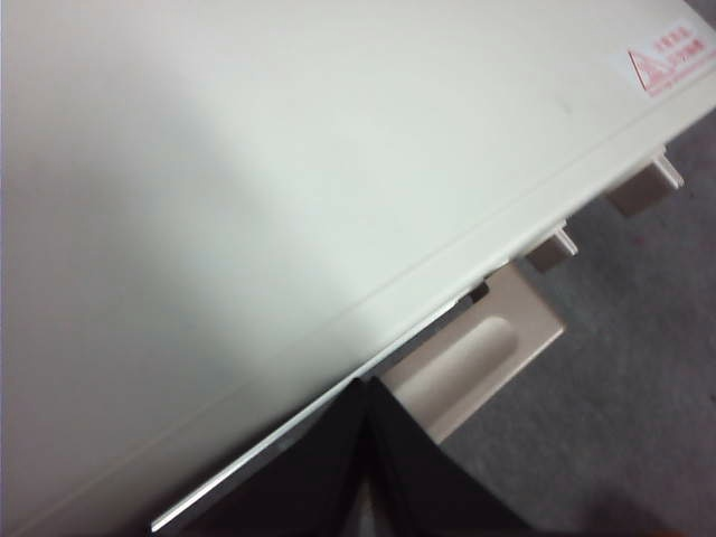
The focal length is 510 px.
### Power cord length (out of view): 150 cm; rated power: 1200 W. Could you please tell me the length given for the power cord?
150 cm

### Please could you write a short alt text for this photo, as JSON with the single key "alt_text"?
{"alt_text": "Tilted close-up of a pale casing with small parts sticking out along its edge, above a dark grey surface."}

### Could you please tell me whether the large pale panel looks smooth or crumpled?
The large pale panel looks smooth.

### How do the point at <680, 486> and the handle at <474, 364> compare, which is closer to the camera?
the handle at <474, 364>

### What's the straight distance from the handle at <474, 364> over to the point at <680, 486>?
0.315 m

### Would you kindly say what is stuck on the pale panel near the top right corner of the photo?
A sticker with a red triangle and red writing is stuck on the panel there.

